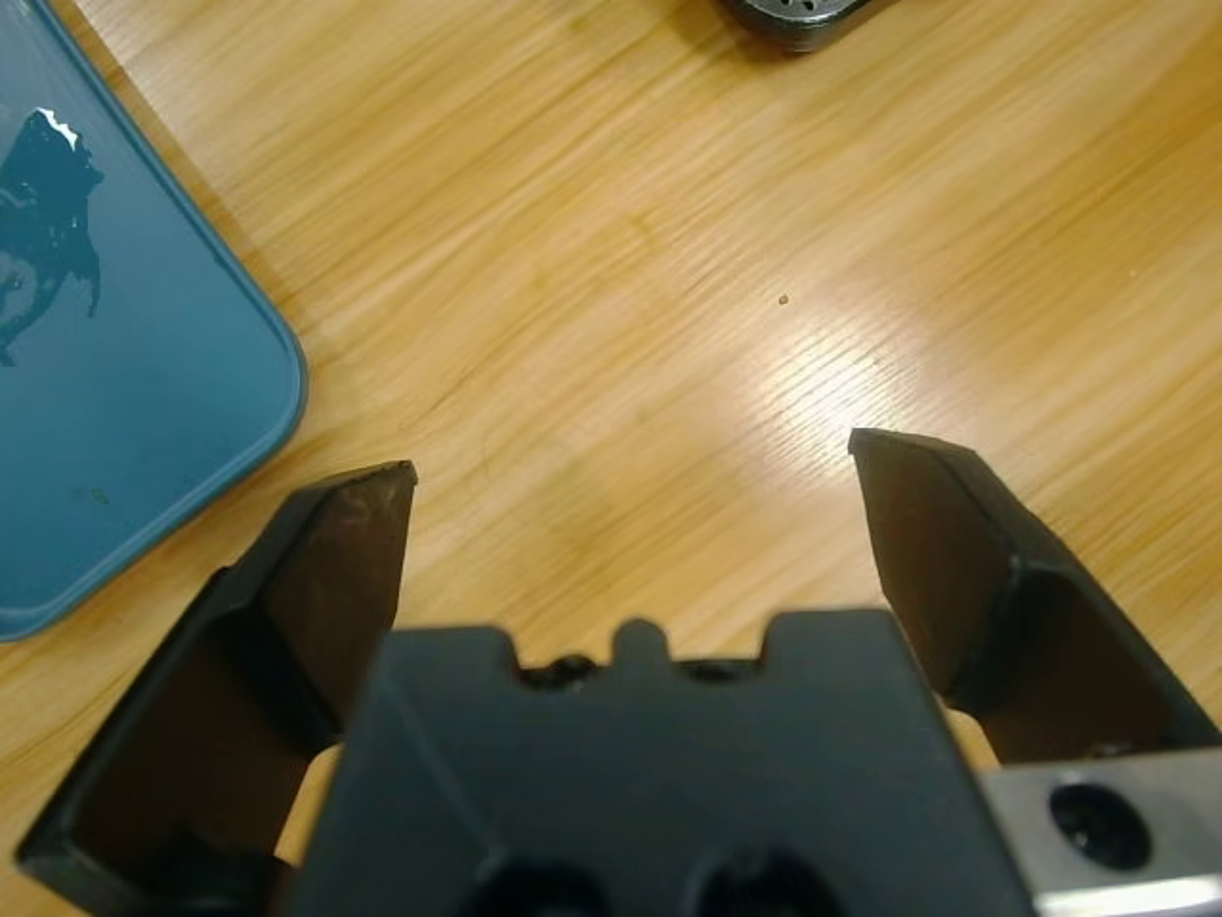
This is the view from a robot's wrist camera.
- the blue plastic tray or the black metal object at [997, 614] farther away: blue plastic tray
